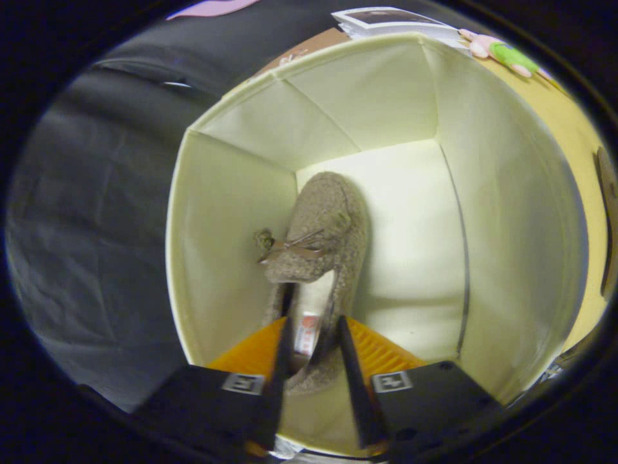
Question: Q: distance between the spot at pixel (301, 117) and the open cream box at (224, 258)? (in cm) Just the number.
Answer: 15.7

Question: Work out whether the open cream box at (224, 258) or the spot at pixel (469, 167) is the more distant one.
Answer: open cream box at (224, 258)

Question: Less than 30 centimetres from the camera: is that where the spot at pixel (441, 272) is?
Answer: yes

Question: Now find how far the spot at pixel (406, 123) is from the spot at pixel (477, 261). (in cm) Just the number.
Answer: 15.3

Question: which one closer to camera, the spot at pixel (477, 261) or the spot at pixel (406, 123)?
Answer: spot at pixel (477, 261)

